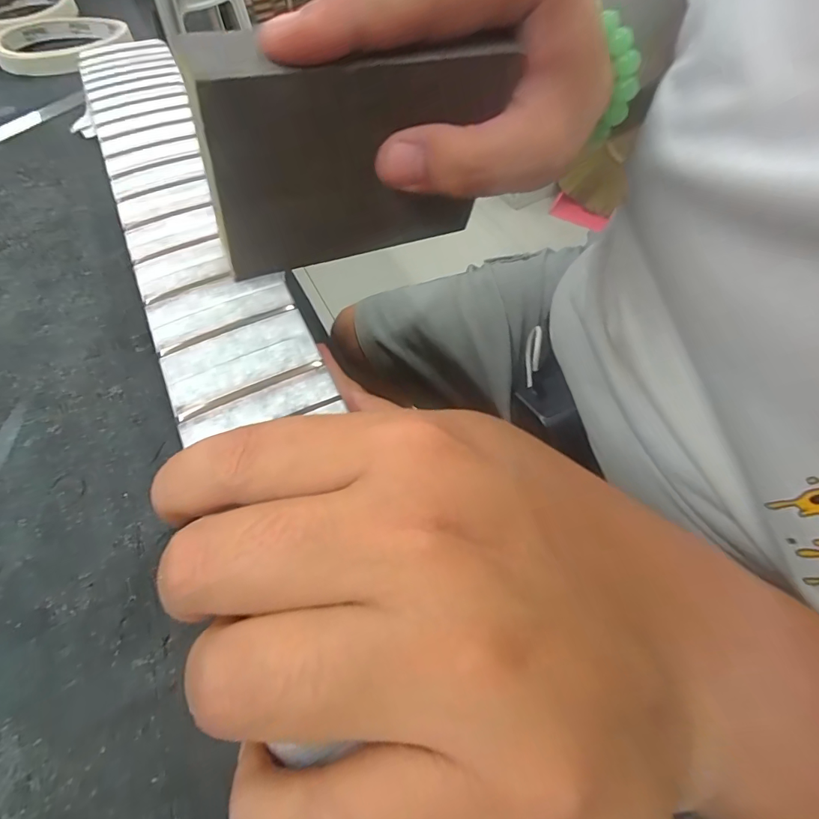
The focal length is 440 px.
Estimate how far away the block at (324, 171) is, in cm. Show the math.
Edges: (173, 55), (523, 55)
Physical size: about 11.8 cm
Size in pixels = 523 - 173 = 350 px
Distance from the camera = focal length * physical size / size in pixels = 440 * 11.8 / 350 = 14.8 cm
